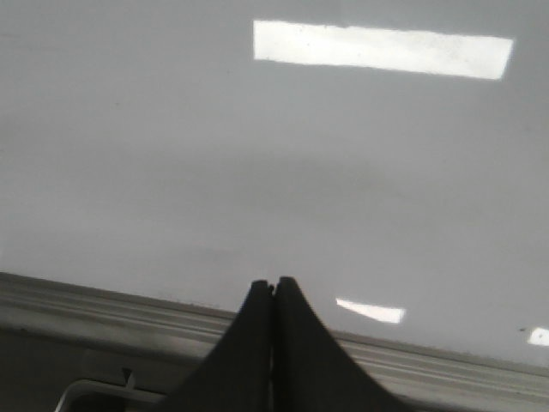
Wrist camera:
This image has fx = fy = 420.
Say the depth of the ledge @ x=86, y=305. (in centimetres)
approx. 15.6cm
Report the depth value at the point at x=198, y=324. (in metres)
approx. 0.152m
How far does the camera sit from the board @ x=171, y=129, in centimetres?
approx. 16.5cm
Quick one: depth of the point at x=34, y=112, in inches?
approx. 6.6in
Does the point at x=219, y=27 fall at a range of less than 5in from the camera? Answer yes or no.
no
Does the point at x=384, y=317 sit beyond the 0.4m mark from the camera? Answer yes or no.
no
